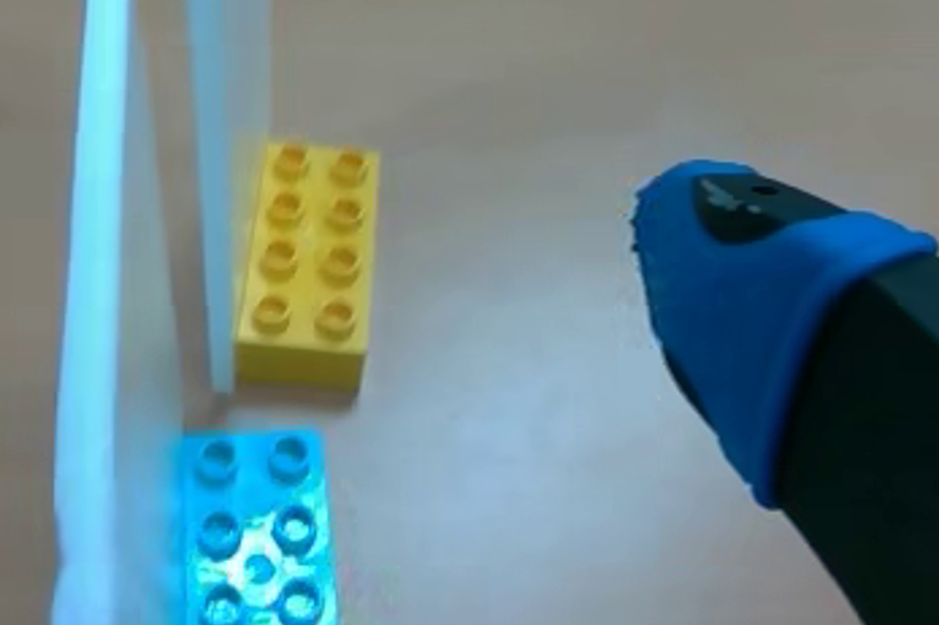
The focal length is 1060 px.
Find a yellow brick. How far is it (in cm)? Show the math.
Pixel: (304, 263)
Edges: (298, 387), (317, 147)
Apparent size = √((317 − 298)² + (387 − 147)²) = 241 px
Physical size ≈ 6.6 cm
Distance from the camera = focal length × physical size ÷ apparent size = 1060 × 6.6 ÷ 241 = 29.0 cm
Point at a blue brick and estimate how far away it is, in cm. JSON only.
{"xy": [255, 583], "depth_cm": 22.7}
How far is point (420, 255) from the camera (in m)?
0.310
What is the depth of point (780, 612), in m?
0.250
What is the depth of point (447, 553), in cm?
25.6
